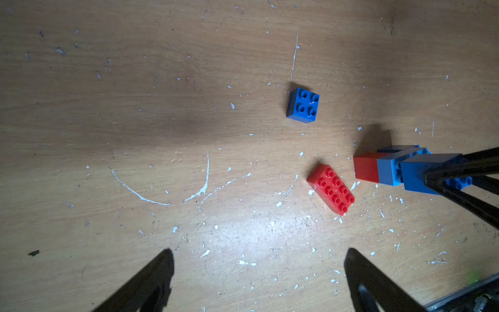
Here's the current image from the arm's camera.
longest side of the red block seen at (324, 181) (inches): 2.6
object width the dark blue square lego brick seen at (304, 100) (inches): 1.4
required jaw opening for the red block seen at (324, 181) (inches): 1.4
